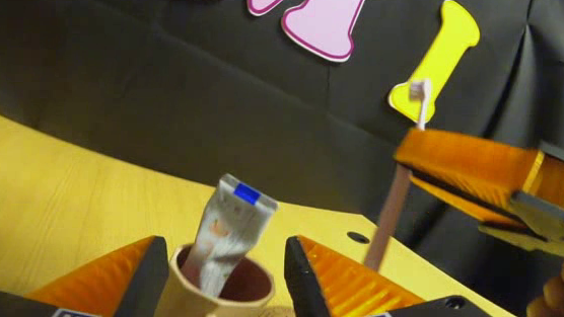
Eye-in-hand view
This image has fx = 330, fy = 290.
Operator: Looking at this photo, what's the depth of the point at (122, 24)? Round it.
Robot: About 14 inches
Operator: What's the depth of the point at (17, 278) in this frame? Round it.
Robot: About 7 inches
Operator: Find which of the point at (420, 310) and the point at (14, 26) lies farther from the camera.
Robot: The point at (14, 26)
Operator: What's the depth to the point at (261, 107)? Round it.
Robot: About 20 inches
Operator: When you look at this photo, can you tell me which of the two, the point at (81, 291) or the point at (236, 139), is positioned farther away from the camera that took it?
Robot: The point at (236, 139)
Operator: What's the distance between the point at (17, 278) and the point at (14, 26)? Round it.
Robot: About 14 inches
